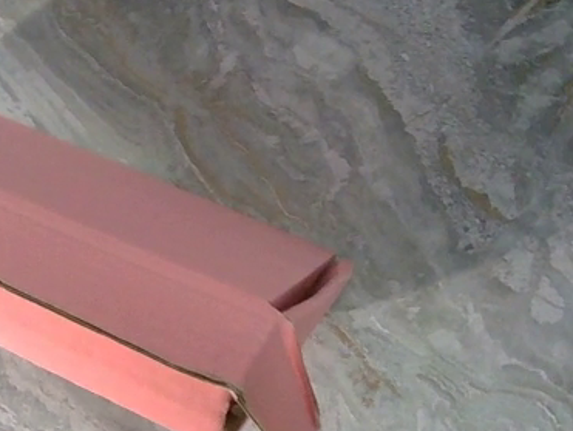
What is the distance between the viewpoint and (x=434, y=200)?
9.13 inches

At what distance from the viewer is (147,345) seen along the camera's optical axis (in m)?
0.09

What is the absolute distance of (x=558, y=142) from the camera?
0.23 meters

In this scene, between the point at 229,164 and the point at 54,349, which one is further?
the point at 229,164

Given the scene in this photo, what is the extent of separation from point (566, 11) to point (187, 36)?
141 mm

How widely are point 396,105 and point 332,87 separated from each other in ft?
0.08

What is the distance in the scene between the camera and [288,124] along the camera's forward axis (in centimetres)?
24.1

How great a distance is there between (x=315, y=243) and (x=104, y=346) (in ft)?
0.46

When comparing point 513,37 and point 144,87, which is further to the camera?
point 144,87

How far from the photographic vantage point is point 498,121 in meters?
0.23

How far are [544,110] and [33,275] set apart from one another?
0.626 feet

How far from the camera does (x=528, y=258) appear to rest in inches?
8.90

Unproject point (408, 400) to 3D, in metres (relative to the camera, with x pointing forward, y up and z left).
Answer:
(0.232, -0.072, -0.047)

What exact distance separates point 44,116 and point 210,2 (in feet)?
0.28

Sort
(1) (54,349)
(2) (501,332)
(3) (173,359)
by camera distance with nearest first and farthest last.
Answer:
(3) (173,359), (1) (54,349), (2) (501,332)

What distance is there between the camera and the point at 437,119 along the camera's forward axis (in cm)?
23.2

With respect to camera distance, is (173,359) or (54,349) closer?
(173,359)

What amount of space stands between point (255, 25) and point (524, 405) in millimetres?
178

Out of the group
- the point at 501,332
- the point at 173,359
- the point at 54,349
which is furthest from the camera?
the point at 501,332

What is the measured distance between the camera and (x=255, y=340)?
10.0cm

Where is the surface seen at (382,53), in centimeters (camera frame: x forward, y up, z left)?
(23.6, 6.1, -3.6)

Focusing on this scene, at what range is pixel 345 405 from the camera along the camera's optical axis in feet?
0.78

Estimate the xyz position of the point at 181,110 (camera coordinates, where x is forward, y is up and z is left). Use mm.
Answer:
(248, 43, 43)
